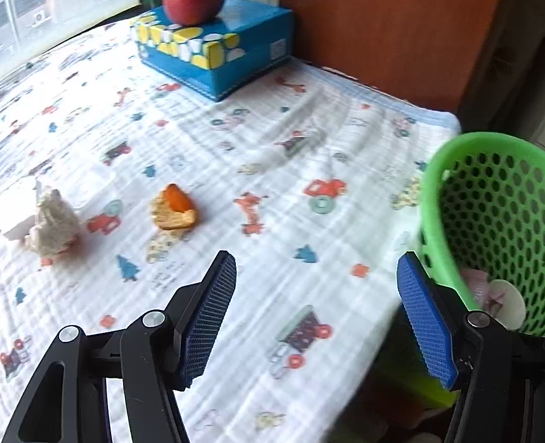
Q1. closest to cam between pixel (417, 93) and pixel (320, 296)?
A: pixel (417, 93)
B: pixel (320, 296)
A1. B

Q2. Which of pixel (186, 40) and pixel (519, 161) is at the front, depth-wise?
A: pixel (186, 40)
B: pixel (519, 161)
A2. B

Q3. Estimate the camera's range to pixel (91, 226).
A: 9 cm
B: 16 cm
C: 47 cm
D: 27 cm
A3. D

